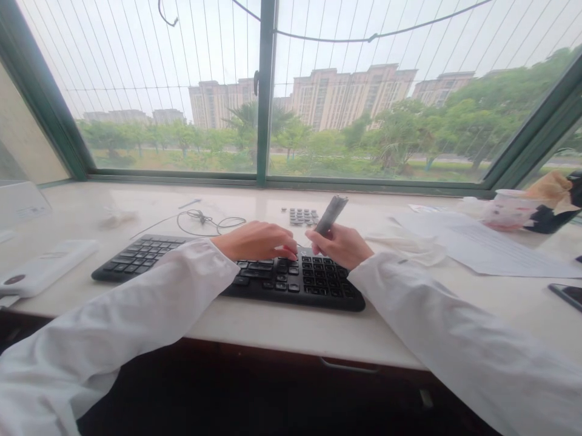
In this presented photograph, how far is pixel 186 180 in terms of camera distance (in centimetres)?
85.0

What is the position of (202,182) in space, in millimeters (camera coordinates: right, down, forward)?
(-436, -231, 861)

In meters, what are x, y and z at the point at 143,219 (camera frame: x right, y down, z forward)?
(-0.413, 0.006, 0.463)

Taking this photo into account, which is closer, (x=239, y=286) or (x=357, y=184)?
(x=239, y=286)

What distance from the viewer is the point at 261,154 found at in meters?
0.758

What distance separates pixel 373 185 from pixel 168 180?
3.198 feet

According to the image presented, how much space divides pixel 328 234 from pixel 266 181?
0.590m

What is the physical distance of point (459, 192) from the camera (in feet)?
3.003

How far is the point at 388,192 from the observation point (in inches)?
36.26

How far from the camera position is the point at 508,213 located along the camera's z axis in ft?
1.951

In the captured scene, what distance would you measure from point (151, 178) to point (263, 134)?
0.638m

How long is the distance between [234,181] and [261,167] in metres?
0.157

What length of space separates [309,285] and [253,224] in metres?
0.152

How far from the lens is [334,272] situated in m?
0.334

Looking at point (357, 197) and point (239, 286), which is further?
point (357, 197)

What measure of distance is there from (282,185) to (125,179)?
82.9 cm

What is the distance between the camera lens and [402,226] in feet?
1.822

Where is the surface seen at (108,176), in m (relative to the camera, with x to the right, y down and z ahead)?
(-0.949, -0.287, 0.826)

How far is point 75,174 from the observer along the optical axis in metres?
0.770

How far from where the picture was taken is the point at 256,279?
0.291 metres
